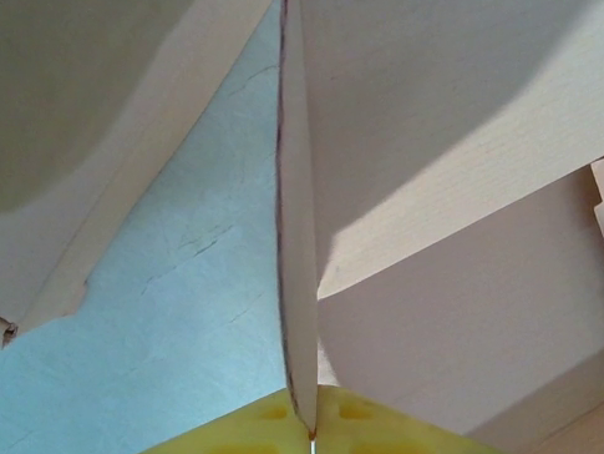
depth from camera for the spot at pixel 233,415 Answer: The depth is 0.077 m.
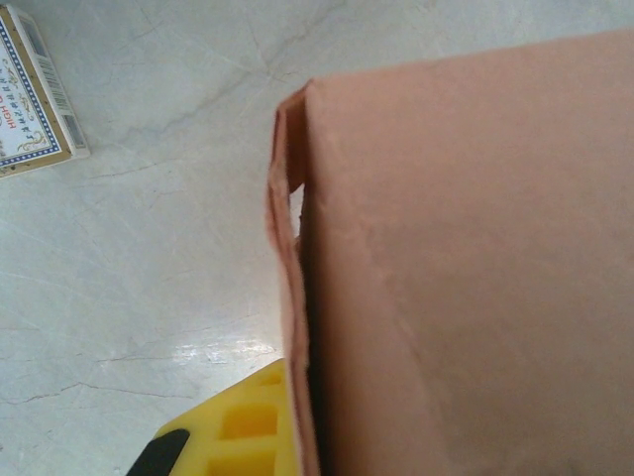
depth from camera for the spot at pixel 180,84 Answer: The depth is 0.180 m.
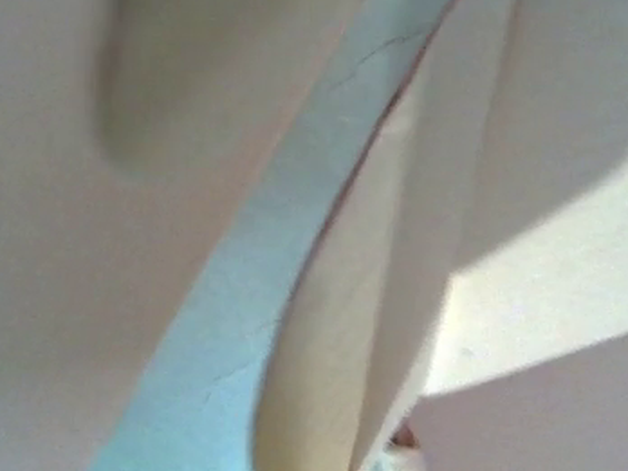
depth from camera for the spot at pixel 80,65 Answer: The depth is 0.107 m.
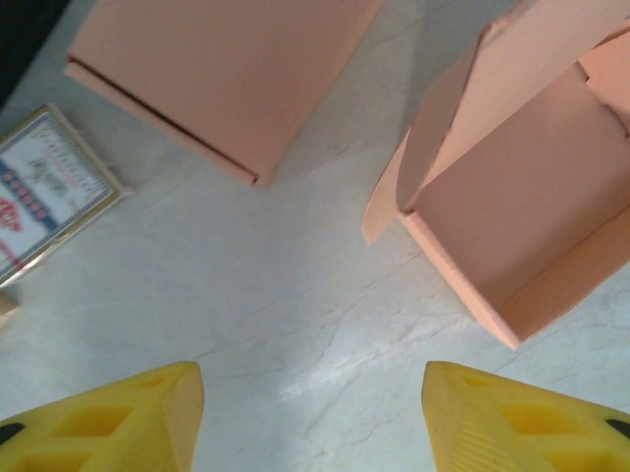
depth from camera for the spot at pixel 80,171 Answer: The depth is 0.204 m.
